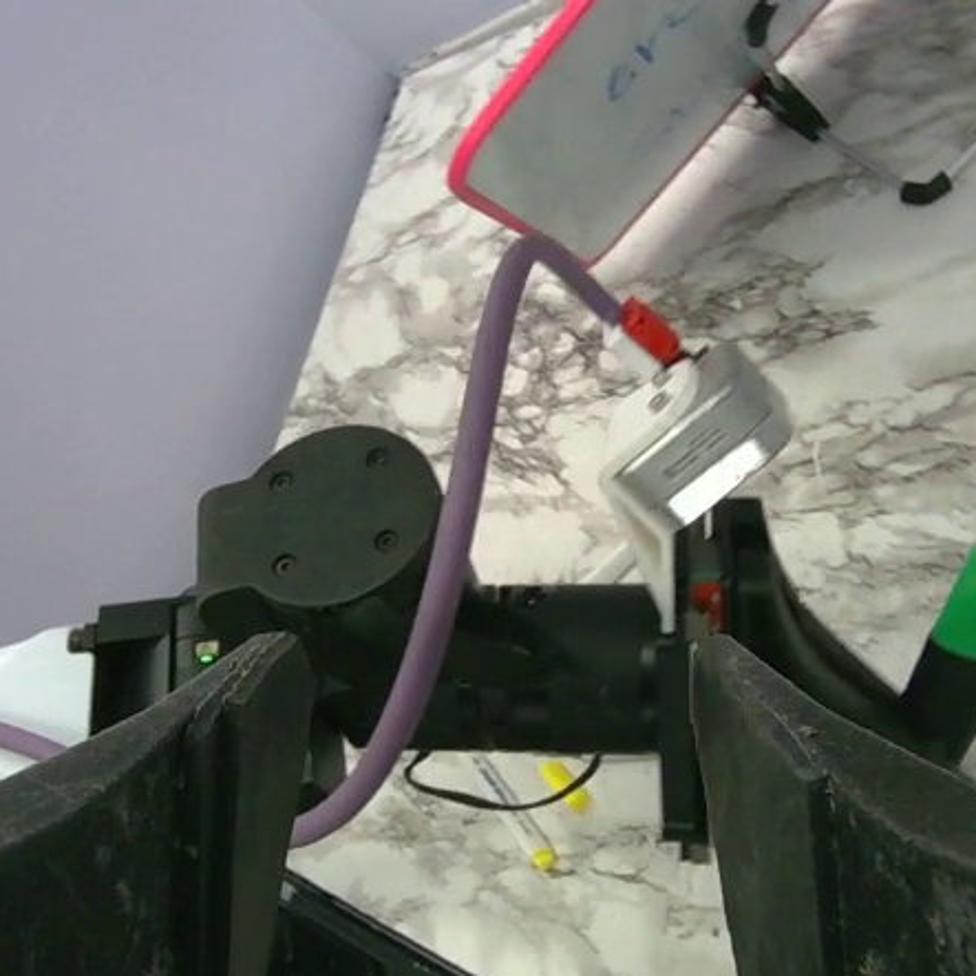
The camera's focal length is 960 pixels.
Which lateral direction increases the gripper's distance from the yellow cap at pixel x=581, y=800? Left
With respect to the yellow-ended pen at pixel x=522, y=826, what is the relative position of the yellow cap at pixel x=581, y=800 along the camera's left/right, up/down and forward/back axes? Right: 3.2 cm, up: 1.8 cm, back: 1.3 cm
